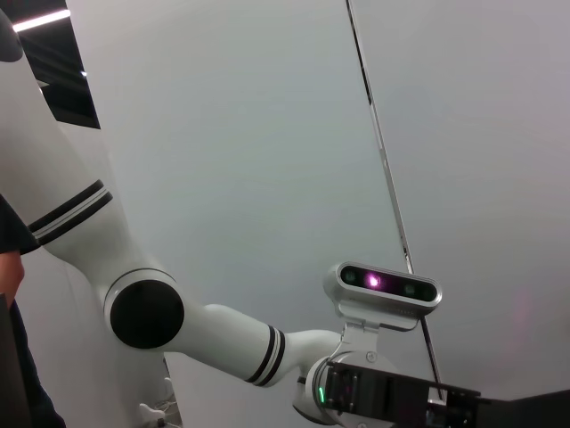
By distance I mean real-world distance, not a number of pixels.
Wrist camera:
The Euclidean distance from the spot at pixel <105, 398> to the spot at pixel <111, 64> measures 2360 mm.
Along the camera's viewing axis, the spot at pixel <290, 146> is 766 mm out.
From the spot at pixel <290, 146> to the spot at pixel <537, 86> it is 337 mm.
Of the spot at pixel <155, 401> and the spot at pixel <271, 143>, the one nearer the lens is the spot at pixel <271, 143>.
The scene depth at the spot at pixel <111, 64> is 802 mm.
